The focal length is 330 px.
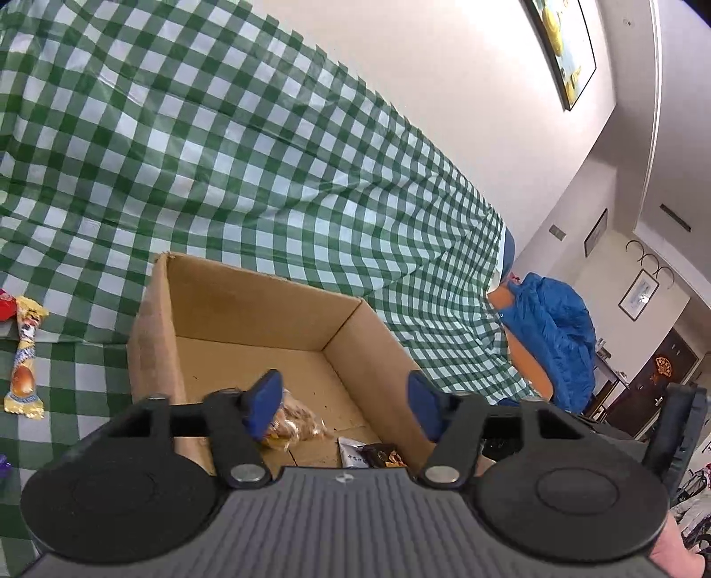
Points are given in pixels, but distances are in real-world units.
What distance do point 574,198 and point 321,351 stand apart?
10.895 ft

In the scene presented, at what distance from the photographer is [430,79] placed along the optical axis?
74.9cm

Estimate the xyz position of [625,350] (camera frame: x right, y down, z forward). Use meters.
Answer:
(3.754, 0.712, 3.233)

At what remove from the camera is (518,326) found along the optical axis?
1196 millimetres

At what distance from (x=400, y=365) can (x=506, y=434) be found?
32.0cm

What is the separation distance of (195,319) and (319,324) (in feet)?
0.548

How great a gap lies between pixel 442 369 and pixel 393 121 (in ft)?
1.989

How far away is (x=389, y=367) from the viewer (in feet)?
1.346

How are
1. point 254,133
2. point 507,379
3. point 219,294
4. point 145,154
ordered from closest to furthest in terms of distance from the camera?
point 219,294 < point 145,154 < point 254,133 < point 507,379

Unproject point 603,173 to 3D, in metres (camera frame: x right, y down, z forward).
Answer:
(2.606, -1.262, 2.437)

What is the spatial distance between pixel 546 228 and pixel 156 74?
3351 millimetres

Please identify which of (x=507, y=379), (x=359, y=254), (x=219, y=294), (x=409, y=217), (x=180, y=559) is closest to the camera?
(x=180, y=559)

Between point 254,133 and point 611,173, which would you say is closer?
point 254,133

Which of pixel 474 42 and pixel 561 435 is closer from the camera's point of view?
pixel 561 435

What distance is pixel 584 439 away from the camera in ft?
0.198

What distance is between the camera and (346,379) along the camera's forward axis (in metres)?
0.452

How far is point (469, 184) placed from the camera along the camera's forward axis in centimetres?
102.3

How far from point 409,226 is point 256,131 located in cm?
47.3

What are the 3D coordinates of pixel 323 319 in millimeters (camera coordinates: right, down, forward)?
(-32, 29, 437)

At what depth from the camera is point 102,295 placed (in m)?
0.319

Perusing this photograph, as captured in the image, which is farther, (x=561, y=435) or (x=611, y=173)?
(x=611, y=173)

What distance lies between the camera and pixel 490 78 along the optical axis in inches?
34.47

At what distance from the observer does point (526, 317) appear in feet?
3.875
